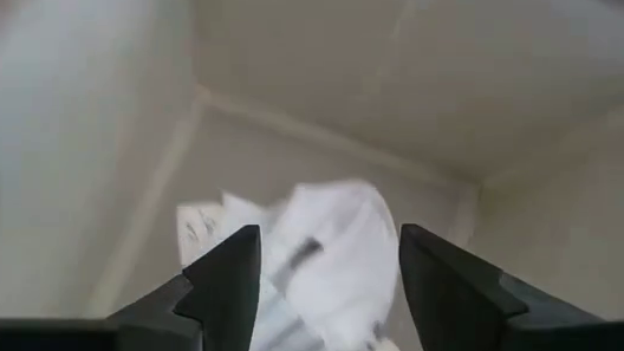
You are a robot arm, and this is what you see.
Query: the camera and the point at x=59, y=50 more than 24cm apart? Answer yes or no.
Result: No
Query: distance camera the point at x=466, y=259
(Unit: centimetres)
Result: About 8.2cm
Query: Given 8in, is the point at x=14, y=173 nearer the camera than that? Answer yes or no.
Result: Yes
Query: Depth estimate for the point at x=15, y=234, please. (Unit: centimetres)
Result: About 16.0cm
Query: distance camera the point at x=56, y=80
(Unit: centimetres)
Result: About 15.6cm
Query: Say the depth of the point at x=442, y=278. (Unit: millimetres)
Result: About 80mm
